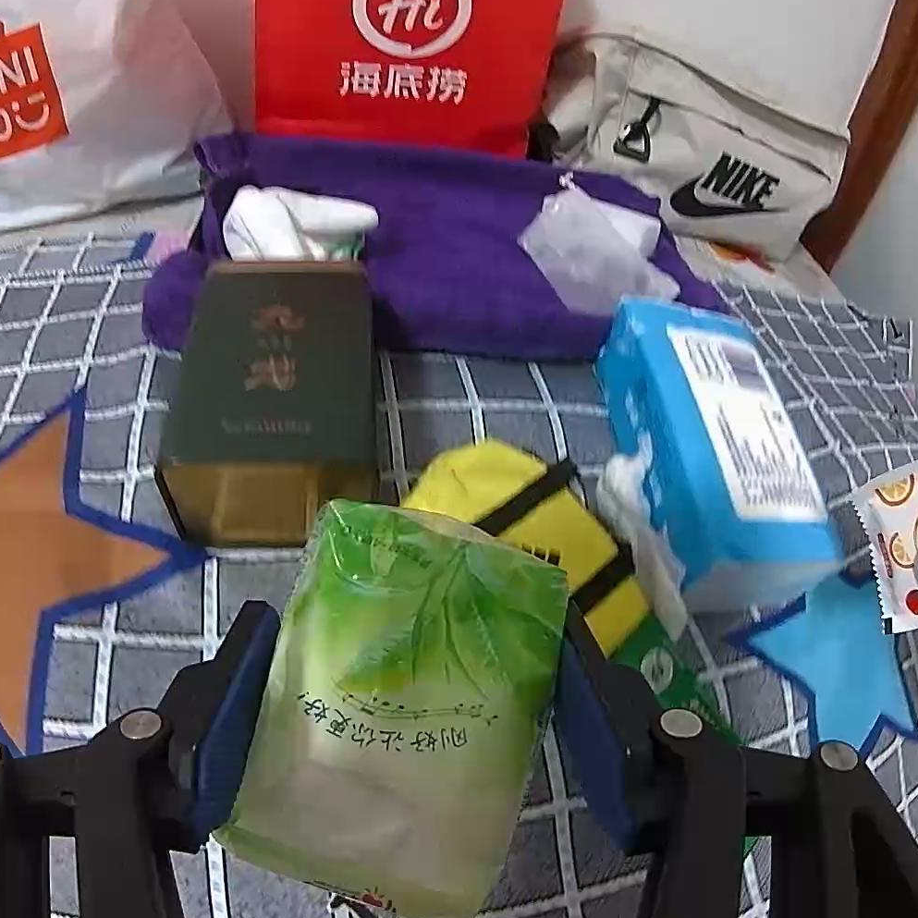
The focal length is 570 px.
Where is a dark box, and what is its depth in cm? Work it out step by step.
Pixel: (270, 381)
Endpoints: (167, 403), (375, 403)
Size in pixels = 375 - 167 = 208 px
Actual size ~ 7.7 cm
Distance from the camera = focal length * actual size / size in pixels = 570 * 7.7 / 208 = 21.1 cm
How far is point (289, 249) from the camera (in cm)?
28.3
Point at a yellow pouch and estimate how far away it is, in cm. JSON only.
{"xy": [537, 529], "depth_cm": 23.0}
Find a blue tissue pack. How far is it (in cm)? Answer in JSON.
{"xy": [713, 457], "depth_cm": 22.0}
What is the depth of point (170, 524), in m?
0.229
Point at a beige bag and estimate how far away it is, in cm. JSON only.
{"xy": [705, 161], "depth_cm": 39.7}
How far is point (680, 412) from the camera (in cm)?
23.4
